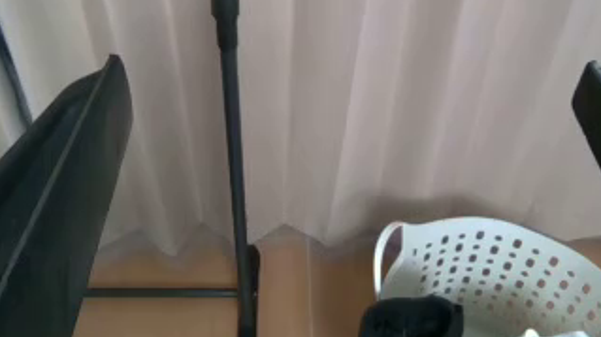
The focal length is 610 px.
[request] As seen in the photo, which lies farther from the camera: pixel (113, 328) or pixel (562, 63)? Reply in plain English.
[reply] Pixel (113, 328), by depth.
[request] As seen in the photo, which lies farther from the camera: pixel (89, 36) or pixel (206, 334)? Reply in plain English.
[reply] Pixel (206, 334), by depth.
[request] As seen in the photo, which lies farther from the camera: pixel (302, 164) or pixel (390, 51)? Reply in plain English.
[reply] Pixel (302, 164), by depth.
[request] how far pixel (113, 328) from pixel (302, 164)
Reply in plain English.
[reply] Around 0.523 m, point to point.
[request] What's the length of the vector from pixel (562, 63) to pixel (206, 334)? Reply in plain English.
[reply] I'd say 0.887 m.
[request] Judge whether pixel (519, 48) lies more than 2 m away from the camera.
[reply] No
